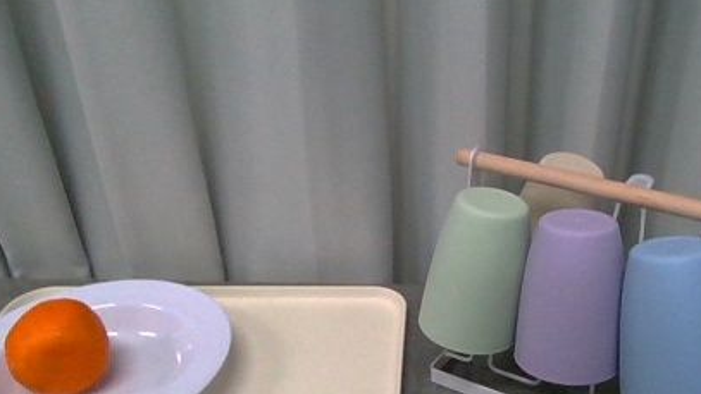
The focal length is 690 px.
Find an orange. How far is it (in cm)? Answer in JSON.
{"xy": [55, 346], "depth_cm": 52.3}
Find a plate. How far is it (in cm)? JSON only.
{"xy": [167, 329], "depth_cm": 62.2}
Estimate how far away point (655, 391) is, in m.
0.433
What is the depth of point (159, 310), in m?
0.634
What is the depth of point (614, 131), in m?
0.638
